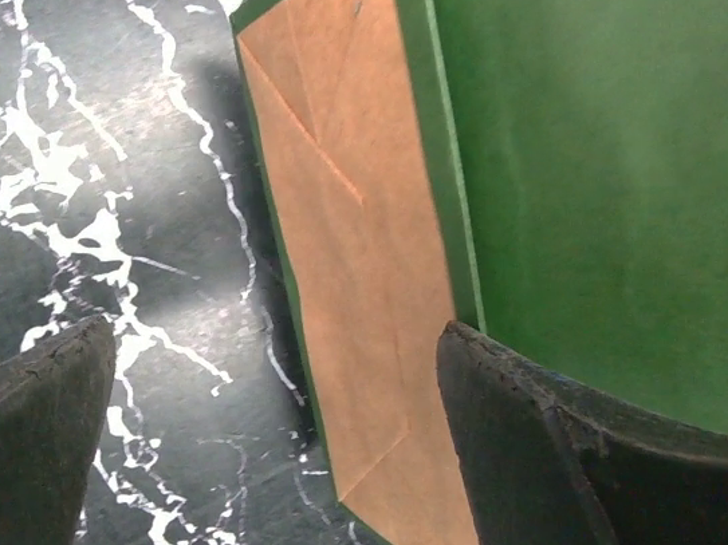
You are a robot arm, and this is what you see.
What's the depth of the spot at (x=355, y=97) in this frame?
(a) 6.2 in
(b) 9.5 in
(a)
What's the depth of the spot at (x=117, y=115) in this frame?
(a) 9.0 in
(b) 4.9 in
(a)
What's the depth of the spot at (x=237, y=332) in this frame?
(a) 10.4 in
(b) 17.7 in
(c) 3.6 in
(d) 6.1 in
(a)
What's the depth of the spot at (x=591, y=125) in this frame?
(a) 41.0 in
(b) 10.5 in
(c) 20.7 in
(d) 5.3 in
(d)
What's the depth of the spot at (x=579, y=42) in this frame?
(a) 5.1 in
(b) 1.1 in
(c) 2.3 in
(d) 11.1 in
(a)
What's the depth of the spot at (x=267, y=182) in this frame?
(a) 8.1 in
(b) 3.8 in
(a)
